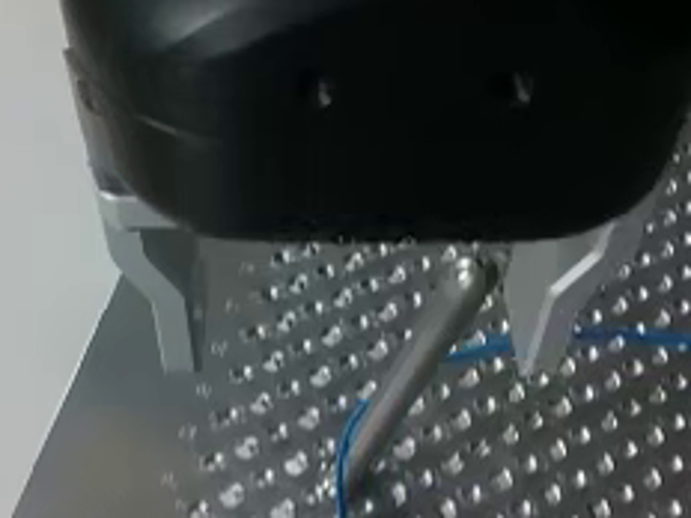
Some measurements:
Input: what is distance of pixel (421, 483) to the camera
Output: 35.5 cm.
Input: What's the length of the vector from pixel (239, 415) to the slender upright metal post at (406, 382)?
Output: 11.0 cm.
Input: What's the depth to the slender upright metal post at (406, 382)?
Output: 26.3 cm.
